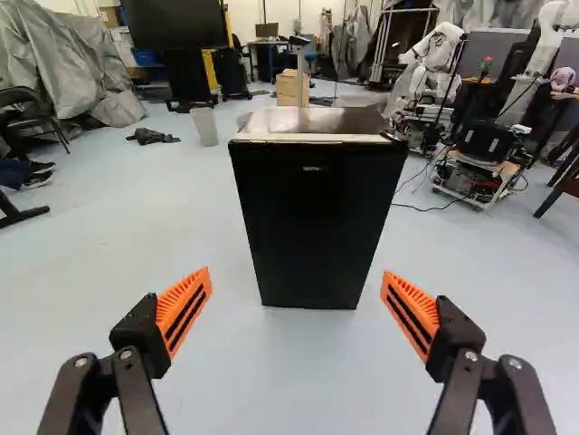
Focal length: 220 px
Which one is more distant from the lens: the fridge or point (236,307)?
Answer:
point (236,307)
Give a pixel on the floor, and its distance along the optical axis in m.
Answer:
(118,245), 1.37 m
In terms of distance from the camera, does point (536,339) exceed point (217,109)? Return a boolean.
Answer:
false
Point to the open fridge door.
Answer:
I don't see any open fridge door in this image.
